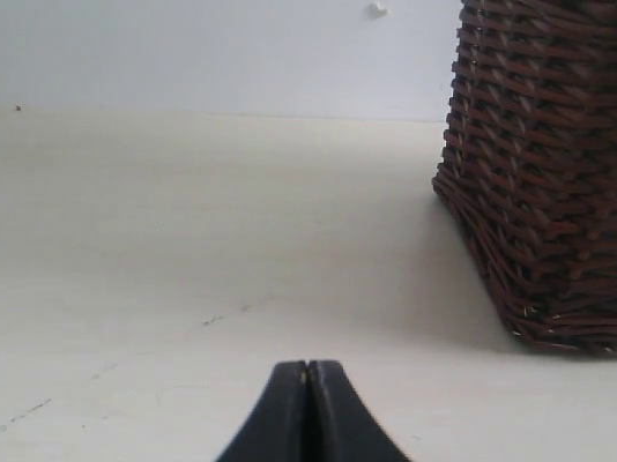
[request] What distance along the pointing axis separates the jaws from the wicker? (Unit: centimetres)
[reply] Roughly 24.2 centimeters
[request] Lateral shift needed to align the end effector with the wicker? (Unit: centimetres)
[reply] Right 15.2 centimeters
